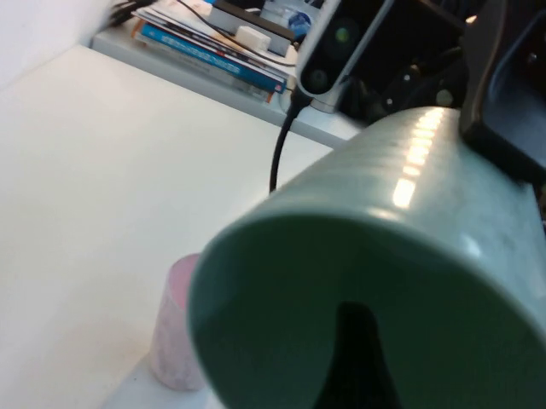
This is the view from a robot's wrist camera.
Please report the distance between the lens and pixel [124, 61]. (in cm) 94.6cm
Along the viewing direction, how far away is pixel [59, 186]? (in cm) 58.9cm
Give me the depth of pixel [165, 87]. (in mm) 931mm
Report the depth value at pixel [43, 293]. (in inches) 18.1in
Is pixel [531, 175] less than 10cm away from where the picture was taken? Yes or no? no
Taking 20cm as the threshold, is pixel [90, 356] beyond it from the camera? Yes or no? yes
